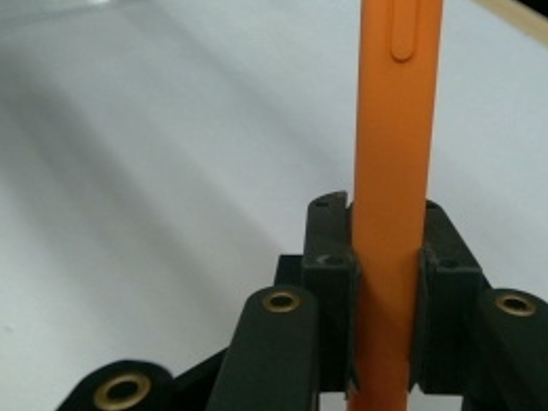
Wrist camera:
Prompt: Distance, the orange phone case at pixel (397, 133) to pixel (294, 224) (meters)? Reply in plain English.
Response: Estimated: 0.124 m.

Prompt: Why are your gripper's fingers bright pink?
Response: They aren't pink; they're black.

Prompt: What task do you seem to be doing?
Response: I seem to be gripping an orange object to pick it up or move it over a white surface.

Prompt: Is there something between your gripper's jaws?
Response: Yes, there is an object between my jaws.

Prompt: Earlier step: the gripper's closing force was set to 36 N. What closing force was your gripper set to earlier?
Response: 36 N

